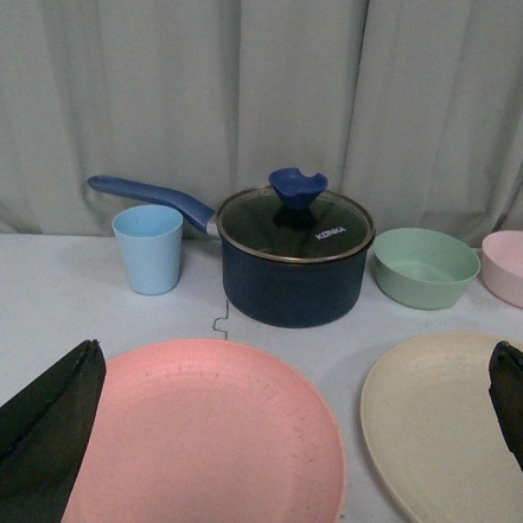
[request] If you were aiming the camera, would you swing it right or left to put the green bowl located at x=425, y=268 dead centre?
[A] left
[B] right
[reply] [B] right
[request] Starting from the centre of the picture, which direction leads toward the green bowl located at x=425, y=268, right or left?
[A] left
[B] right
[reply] [B] right
